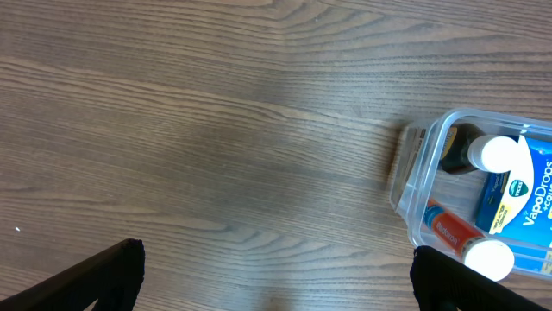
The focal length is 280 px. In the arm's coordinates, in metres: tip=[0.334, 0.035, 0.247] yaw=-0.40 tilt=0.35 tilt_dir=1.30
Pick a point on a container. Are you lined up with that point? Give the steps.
Container: pixel (416, 176)
Spot straight below the gripper: (286, 160)
Error right in the picture ≈ 0.123 m
Error up in the picture ≈ -0.002 m
Picture right, in the arm's axes = (cos(yaw), sin(yaw)) = (cos(-0.40), sin(-0.40)) = (0.921, -0.389)
Picture up, in the arm's axes = (-sin(yaw), cos(yaw)) = (0.389, 0.921)
Move = error right × picture right + error up × picture up = 0.123 × (0.921, -0.389) + (-0.002) × (0.389, 0.921) = (0.113, -0.050) m
New position = tip + move = (0.334, 0.035) + (0.113, -0.050) = (0.447, -0.015) m
Distance to move = √(0.113² + (-0.050)²) = 0.124 m
Lined up (within 0.02 m)? 0.124 ≥ 0.02, so no
